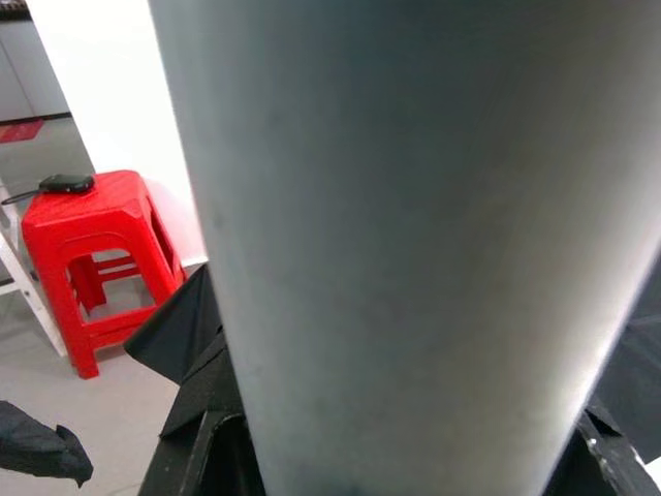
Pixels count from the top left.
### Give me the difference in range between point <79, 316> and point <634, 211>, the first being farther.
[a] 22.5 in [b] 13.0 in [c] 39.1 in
c

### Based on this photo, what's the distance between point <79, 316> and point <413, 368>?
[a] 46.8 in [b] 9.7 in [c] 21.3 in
a

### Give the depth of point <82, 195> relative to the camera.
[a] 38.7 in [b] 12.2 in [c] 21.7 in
a

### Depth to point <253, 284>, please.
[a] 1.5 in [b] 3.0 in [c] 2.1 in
c

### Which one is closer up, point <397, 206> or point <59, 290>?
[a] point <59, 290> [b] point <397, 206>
b

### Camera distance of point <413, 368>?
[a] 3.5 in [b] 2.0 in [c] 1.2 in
b

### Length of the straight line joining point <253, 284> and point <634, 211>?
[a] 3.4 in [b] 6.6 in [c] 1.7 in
c

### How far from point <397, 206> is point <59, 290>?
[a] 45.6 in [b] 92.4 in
a

